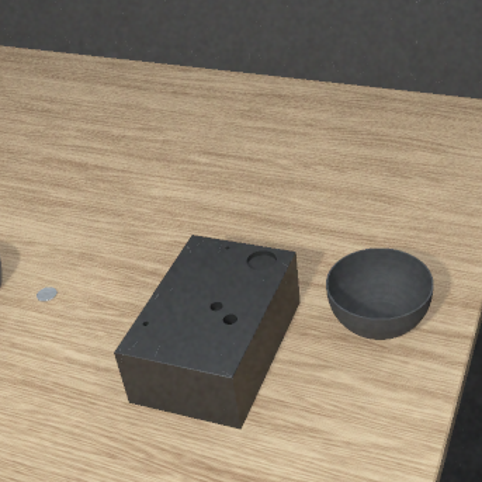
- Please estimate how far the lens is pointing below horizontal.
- About 39°
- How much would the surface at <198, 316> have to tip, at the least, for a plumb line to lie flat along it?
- About 90°
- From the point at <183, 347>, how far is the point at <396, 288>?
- About 22.6 cm
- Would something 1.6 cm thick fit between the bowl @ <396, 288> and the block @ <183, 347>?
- Yes
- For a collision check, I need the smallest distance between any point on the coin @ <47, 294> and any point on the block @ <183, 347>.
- About 13.9 cm
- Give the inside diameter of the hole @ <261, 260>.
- About 2.8 cm
